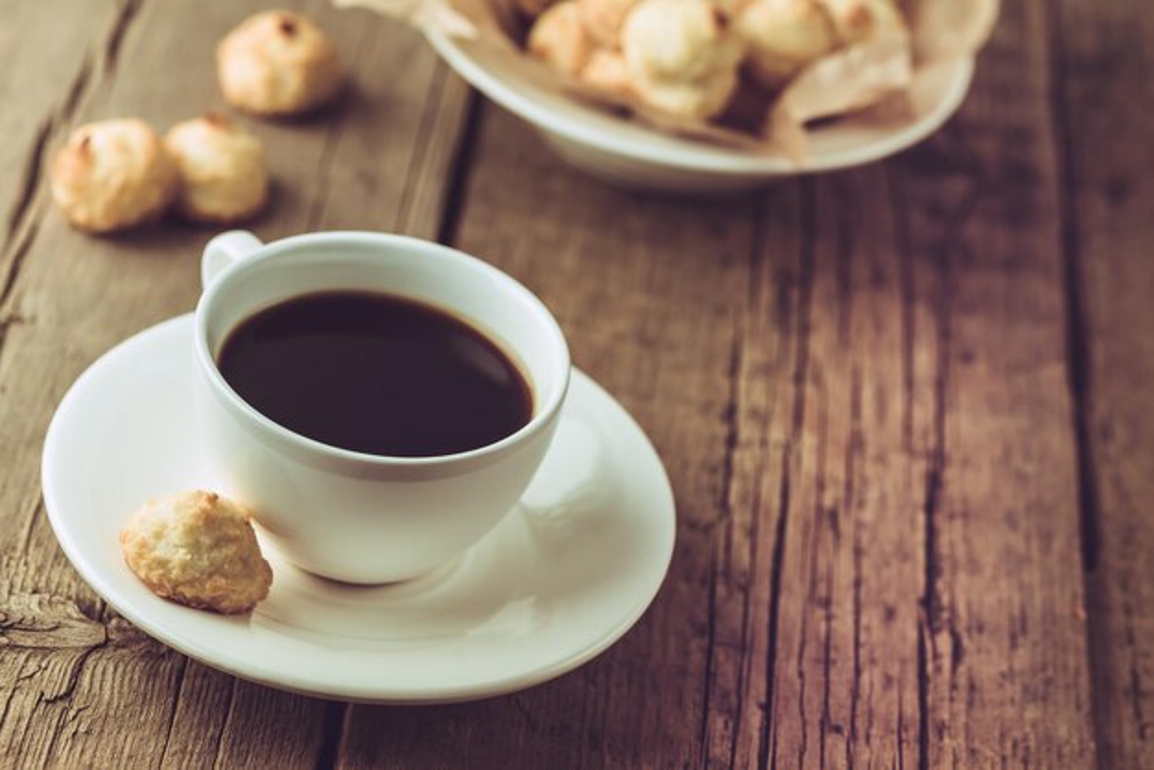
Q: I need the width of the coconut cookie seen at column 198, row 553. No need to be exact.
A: ~34 millimeters
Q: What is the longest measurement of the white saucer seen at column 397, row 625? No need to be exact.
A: ~141 millimeters
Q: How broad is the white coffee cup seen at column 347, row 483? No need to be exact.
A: ~86 millimeters
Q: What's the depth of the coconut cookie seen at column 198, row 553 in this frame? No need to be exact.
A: ~471 millimeters
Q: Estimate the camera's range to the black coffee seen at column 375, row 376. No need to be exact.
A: ~504 millimeters
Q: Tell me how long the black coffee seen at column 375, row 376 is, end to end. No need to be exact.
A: ~72 millimeters
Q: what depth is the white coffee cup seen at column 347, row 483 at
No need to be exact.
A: ~466 millimeters
